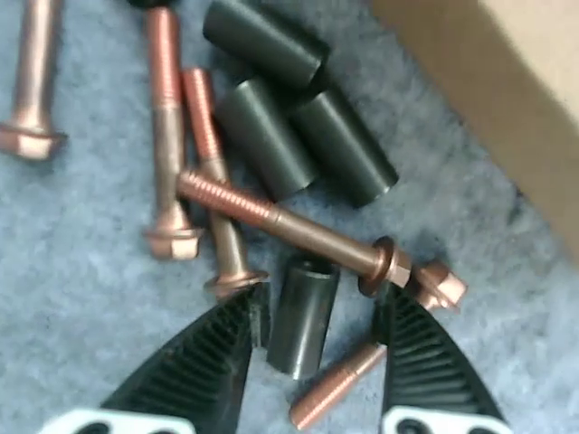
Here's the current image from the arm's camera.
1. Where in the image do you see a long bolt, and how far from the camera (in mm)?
289,227, 121 millimeters
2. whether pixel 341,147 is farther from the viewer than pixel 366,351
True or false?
false
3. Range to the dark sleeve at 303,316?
124 millimeters
